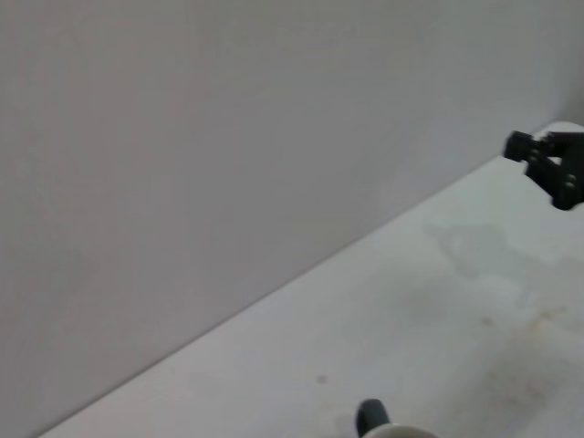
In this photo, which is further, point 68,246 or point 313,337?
point 313,337

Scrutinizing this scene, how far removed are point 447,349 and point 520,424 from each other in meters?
0.090

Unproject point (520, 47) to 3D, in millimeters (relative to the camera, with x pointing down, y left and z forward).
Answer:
(-214, -288, 691)

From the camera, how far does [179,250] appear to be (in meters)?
0.480

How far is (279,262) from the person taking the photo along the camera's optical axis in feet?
1.925

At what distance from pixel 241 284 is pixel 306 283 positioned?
0.082 m

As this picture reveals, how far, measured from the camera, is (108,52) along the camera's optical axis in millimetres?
355

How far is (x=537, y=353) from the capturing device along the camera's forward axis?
20.88 inches

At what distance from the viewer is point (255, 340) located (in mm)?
557

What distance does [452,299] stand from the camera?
1.914 ft

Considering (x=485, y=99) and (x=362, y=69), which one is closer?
(x=362, y=69)

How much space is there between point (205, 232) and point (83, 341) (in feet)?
0.441

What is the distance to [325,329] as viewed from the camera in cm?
56.1

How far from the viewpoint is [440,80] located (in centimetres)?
61.6

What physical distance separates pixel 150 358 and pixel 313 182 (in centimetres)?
23.2

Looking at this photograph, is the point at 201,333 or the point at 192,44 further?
the point at 201,333

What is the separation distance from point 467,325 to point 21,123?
0.437 metres

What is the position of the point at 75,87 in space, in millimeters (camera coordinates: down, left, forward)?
(-84, 132, 351)

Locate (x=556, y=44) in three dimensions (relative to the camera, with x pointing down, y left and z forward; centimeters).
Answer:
(-23.6, -36.0, 74.7)

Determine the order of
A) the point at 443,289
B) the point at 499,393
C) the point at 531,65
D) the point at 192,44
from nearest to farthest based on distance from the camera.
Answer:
the point at 192,44
the point at 499,393
the point at 443,289
the point at 531,65

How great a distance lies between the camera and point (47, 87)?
341mm

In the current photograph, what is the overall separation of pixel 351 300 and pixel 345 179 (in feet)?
0.422

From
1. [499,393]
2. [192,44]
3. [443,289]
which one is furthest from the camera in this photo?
[443,289]
